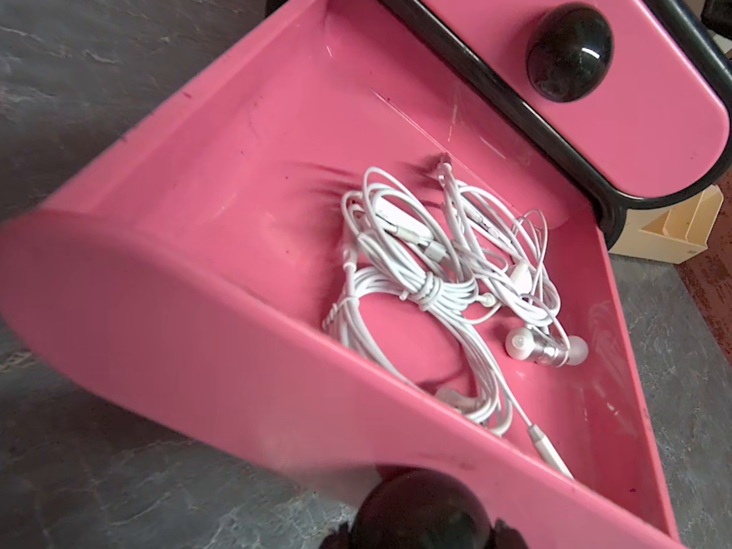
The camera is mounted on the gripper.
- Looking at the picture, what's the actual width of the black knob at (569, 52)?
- 0.030m
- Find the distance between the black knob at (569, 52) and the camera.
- 0.159m
